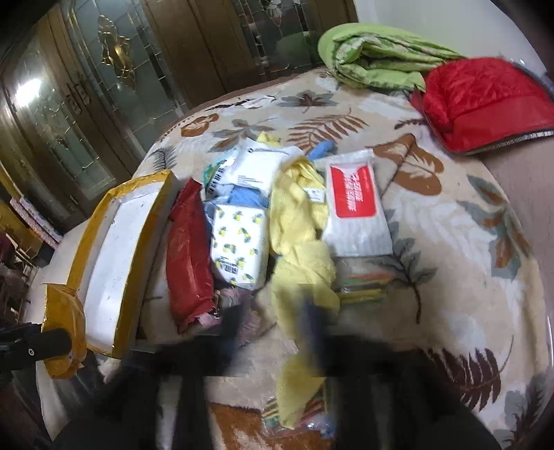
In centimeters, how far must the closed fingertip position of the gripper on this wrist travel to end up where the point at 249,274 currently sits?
5.7

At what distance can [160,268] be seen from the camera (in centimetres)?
24.6

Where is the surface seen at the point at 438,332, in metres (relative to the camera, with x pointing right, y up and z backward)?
(0.140, -0.084, -0.128)

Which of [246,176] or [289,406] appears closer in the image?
[289,406]

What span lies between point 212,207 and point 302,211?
0.354 ft

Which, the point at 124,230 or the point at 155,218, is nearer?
the point at 155,218

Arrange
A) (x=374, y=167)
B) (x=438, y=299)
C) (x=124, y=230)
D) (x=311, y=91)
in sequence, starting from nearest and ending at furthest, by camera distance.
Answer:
(x=438, y=299), (x=374, y=167), (x=124, y=230), (x=311, y=91)

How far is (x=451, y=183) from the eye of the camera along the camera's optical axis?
21.0 cm

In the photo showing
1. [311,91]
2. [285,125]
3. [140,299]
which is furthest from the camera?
[311,91]

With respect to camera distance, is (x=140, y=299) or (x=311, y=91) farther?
(x=311, y=91)

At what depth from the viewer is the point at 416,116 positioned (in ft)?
0.967

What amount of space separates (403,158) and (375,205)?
13.1 centimetres

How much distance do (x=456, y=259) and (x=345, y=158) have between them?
0.162 m

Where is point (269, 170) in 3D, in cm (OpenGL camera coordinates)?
(-0.5, 6.3, -20.6)

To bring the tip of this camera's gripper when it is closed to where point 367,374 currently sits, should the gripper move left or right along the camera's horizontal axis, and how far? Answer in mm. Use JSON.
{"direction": "right", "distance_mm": 32}

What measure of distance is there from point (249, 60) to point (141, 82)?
60.8cm

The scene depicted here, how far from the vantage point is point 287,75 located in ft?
2.867

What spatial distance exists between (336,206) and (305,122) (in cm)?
25.7

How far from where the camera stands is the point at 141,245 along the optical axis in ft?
0.753

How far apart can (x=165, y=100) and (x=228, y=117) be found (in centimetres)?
78.8

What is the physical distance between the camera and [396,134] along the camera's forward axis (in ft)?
0.945

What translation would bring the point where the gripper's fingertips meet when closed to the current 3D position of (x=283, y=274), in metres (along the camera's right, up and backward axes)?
(0.006, 0.007, -0.028)

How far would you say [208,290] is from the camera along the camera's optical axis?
16.8 cm

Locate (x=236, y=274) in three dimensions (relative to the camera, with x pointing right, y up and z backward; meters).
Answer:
(-0.034, -0.036, -0.186)

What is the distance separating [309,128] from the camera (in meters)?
0.348

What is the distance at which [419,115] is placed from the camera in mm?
291

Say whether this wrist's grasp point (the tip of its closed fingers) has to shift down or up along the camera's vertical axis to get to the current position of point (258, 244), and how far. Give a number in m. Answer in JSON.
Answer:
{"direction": "up", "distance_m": 0.029}
